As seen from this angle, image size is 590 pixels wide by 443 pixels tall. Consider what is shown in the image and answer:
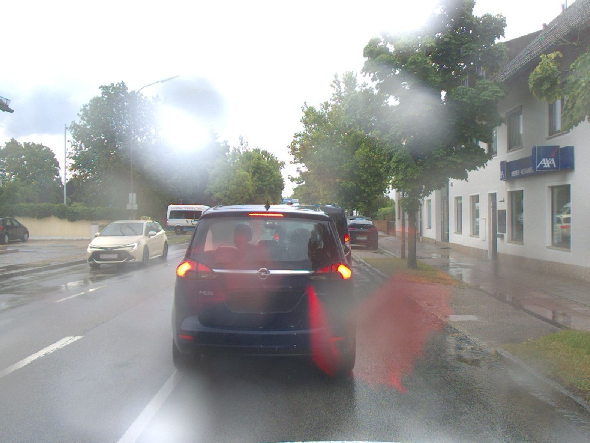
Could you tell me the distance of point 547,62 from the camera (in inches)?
227

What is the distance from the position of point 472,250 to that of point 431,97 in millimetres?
11156

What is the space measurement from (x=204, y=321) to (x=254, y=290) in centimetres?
53

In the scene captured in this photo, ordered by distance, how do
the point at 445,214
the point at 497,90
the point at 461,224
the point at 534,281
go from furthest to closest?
the point at 445,214 > the point at 461,224 > the point at 497,90 > the point at 534,281

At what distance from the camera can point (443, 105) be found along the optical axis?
16.3 meters

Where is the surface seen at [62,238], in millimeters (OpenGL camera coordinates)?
(-14681, -1025, -38747)

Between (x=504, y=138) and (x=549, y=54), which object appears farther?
(x=504, y=138)

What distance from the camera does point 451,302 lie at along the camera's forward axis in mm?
11156

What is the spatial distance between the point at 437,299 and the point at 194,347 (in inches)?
289

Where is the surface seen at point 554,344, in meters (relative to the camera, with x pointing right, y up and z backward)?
(3.00, -1.36, -6.91)

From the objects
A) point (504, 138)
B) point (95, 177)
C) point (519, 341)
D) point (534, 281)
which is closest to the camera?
point (519, 341)

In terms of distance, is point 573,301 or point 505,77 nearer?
point 573,301

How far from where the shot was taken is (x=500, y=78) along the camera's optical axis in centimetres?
1852

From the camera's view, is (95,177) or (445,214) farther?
(95,177)

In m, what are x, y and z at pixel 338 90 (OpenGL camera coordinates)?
(3.28, 9.30, -45.12)

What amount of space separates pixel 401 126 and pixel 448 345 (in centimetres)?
930

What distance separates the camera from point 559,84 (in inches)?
231

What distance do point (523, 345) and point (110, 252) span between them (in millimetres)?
15046

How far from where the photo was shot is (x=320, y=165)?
138 ft

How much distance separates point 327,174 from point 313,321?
3988cm

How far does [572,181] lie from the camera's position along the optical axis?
15.0m

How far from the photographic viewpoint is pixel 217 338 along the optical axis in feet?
17.7

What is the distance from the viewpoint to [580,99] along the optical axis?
17.0ft
